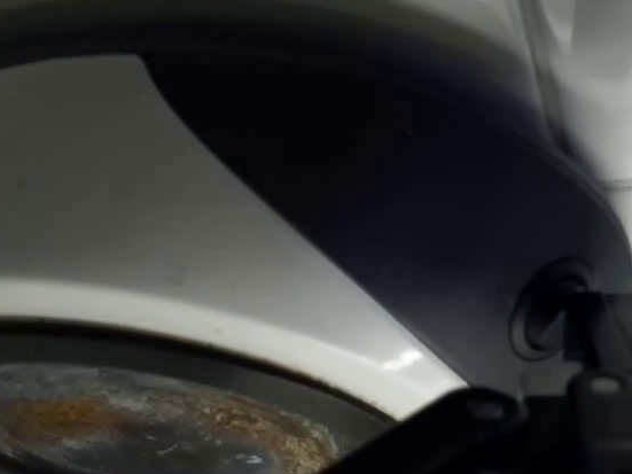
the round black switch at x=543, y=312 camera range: 17 cm
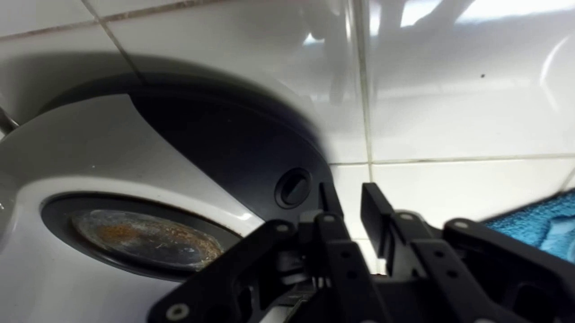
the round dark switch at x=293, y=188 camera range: 16 cm
